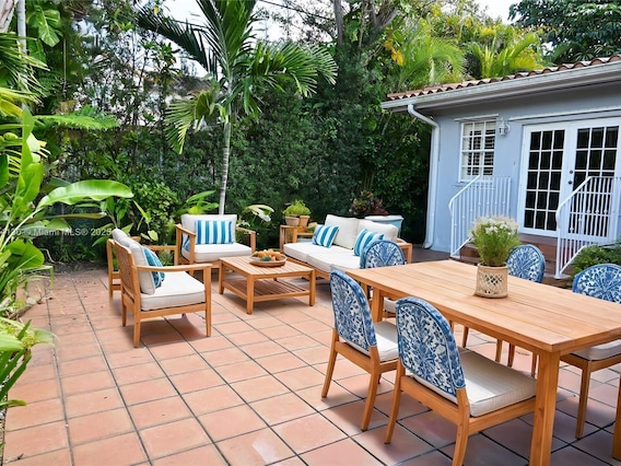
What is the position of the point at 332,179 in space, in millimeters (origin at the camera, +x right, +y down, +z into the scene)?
(439, -1032, 9016)

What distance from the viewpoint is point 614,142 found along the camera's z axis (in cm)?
607

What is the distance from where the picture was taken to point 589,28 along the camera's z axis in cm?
1222

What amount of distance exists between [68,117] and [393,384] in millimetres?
4636

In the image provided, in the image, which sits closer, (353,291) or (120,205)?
(353,291)

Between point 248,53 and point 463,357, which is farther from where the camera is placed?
point 248,53

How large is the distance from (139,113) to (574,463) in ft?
22.6

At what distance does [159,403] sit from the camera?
293cm

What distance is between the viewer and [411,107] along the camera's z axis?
7914 mm

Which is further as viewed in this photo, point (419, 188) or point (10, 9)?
point (419, 188)

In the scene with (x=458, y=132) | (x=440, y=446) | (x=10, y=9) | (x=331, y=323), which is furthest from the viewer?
(x=458, y=132)

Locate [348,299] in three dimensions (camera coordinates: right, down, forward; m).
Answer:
(0.21, 0.37, 2.59)

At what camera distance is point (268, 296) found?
4977 mm

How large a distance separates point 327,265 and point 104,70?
446 centimetres

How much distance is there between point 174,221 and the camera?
7126mm

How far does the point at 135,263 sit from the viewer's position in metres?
3.84

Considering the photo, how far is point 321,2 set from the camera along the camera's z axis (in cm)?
968

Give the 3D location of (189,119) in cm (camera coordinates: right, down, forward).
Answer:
(-168, -157, 648)

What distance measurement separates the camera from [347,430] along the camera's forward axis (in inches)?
104

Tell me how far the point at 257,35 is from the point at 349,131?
270 centimetres

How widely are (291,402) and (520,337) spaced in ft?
4.99

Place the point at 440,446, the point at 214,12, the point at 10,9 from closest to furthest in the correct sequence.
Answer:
1. the point at 440,446
2. the point at 10,9
3. the point at 214,12

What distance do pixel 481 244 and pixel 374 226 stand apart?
312 centimetres
